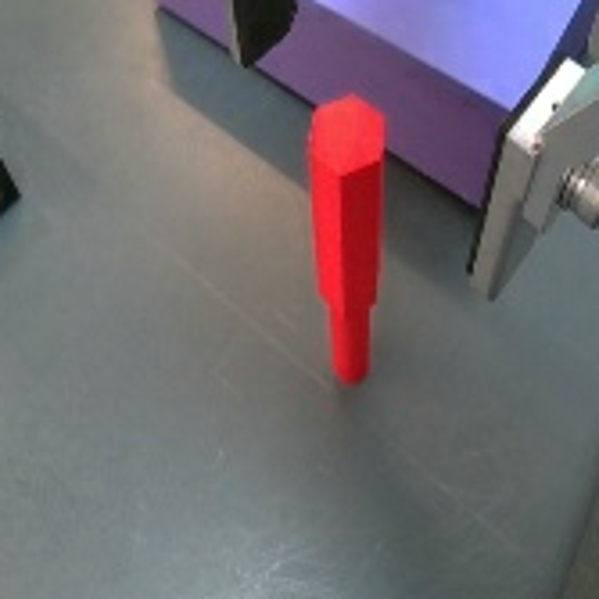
The point at (496, 511) is at a depth of eight inches.
The point at (331, 464) is at a depth of nine inches.
The point at (346, 295) is at a depth of seven inches.
The point at (134, 116) is at a depth of twelve inches.
The point at (442, 134) is at a depth of nine inches.
The point at (346, 156) is at a depth of six inches.
The distance between the camera and the point at (87, 590) comes out to eight inches.
